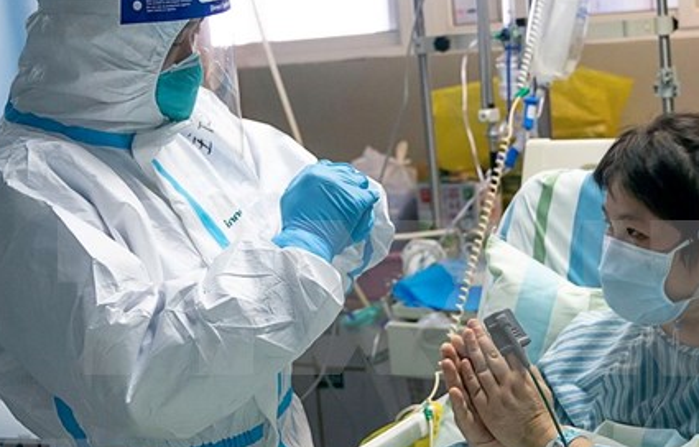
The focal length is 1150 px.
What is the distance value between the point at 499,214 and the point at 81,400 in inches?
46.5

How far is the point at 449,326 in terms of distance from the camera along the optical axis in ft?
7.12

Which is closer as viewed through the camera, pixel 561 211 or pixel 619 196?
pixel 619 196

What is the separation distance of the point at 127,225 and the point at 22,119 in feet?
0.68

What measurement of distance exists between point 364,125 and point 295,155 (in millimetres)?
1651

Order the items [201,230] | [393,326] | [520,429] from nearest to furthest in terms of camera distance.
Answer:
[520,429] → [201,230] → [393,326]

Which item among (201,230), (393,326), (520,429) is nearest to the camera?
(520,429)

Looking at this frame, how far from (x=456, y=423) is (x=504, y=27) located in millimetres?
1271

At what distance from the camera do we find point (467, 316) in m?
2.04

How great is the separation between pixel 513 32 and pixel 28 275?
1.34 meters

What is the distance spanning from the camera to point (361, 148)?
137 inches

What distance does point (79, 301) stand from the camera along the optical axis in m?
1.30

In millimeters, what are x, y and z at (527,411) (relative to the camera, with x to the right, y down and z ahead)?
(194, 205, 1254)

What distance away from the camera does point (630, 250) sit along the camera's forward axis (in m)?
1.26

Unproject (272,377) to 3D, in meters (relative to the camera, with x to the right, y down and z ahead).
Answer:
(-0.10, 0.19, 1.44)

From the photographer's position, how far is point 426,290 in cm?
242

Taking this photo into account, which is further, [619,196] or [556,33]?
[556,33]

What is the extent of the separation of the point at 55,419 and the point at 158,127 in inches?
15.5

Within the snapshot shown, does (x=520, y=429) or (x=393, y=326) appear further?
(x=393, y=326)

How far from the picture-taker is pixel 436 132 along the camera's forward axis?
2.98m

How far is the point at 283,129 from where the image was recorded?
3473 mm

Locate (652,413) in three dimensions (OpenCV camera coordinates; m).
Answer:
(0.36, 0.23, 1.38)

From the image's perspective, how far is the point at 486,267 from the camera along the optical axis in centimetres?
179
